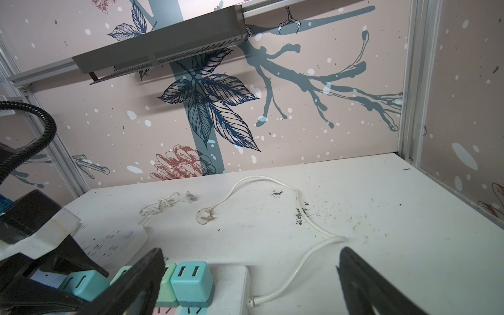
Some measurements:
<question>If this image had been mistakenly mirrored left-to-right, on which side of the white power strip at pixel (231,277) would the teal plug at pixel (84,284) appear, left or right?</question>
<answer>right</answer>
<question>If the arm was aimed at the white power strip but stopped at the teal plug, on which side of its target did it miss, right or left?</question>
<answer>left</answer>
